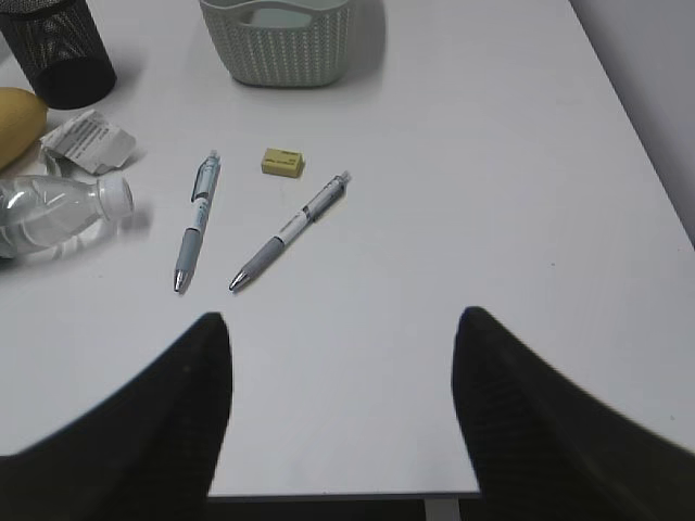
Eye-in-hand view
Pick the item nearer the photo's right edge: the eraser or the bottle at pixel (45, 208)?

the eraser

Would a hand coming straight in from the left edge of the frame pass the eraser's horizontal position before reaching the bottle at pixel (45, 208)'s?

no

